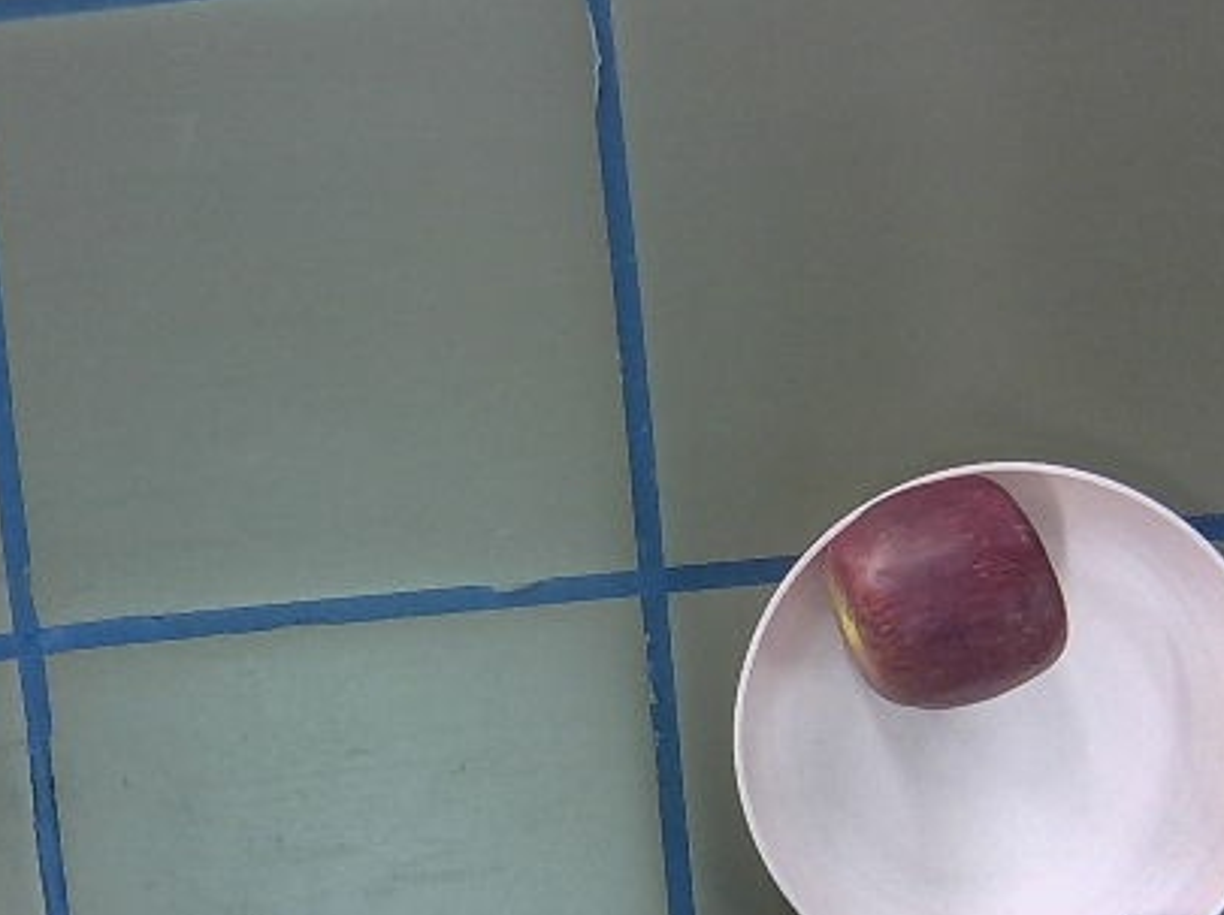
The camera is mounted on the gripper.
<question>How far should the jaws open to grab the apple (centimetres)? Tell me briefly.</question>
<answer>About 7.0 cm across.</answer>
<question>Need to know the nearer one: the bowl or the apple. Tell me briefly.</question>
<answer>The apple.</answer>
